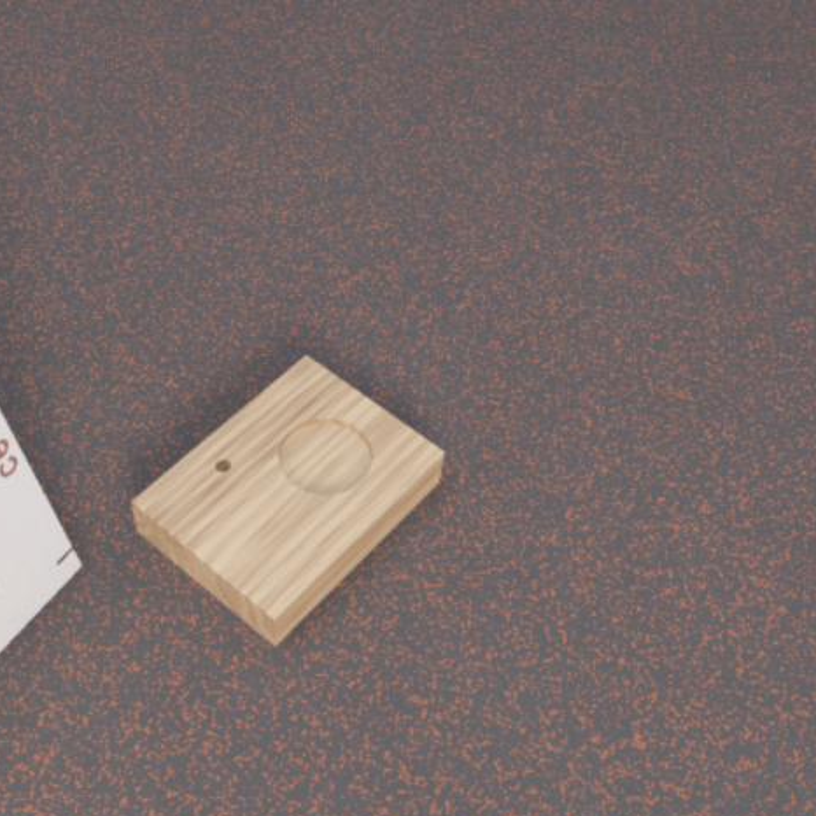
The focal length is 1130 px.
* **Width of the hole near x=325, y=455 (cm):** 3.4 centimeters
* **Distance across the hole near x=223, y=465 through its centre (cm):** 0.6 centimeters
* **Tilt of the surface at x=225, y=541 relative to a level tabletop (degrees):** 0°
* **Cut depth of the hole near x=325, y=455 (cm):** 0.4 centimeters
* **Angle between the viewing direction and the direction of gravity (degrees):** 38°
